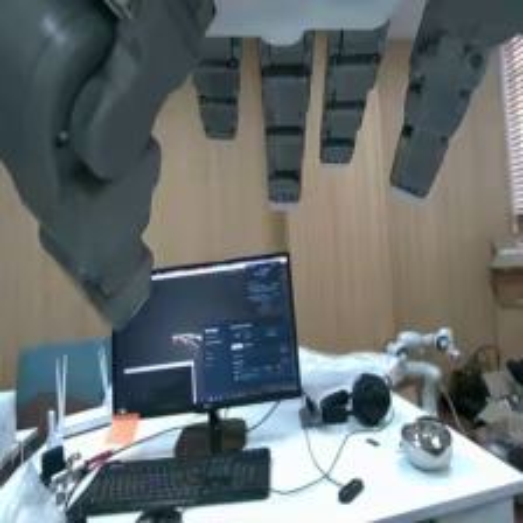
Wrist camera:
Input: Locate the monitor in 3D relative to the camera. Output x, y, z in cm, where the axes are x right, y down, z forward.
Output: (-16.8, 17.5, 96.2)
